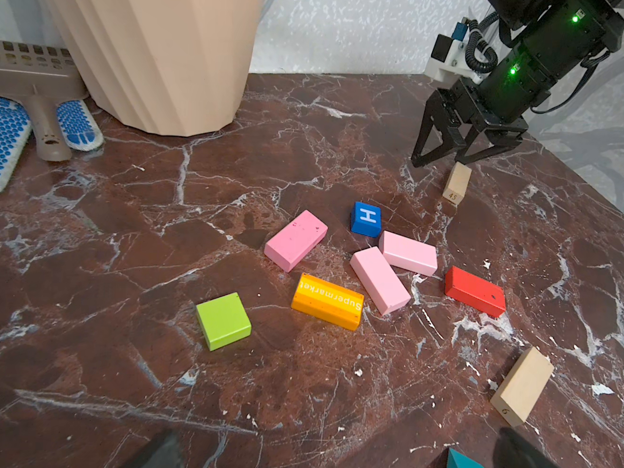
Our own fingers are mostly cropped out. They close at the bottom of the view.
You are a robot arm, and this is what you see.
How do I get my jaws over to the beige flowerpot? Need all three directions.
Left: 14.2 cm / up: 12.4 cm / forward: 24.6 cm.

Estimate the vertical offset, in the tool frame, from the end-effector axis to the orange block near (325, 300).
Down: 5.7 cm.

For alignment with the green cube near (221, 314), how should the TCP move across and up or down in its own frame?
Left: 8.3 cm / down: 4.8 cm.

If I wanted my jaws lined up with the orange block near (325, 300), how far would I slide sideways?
Left: 0.8 cm.

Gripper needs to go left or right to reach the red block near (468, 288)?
Right.

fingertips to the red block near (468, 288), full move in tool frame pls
Right: 13.6 cm / down: 8.1 cm / forward: 21.7 cm.

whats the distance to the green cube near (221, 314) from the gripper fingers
16.3 cm.

